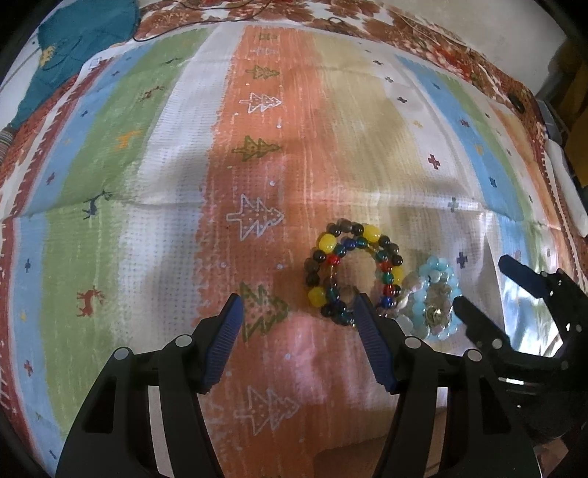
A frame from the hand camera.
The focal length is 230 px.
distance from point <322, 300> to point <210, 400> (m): 0.103
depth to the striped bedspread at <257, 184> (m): 0.169
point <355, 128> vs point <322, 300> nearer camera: point <322, 300>
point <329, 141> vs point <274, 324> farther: point <329, 141>
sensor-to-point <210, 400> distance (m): 0.110
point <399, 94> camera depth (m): 0.249
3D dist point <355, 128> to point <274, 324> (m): 0.197
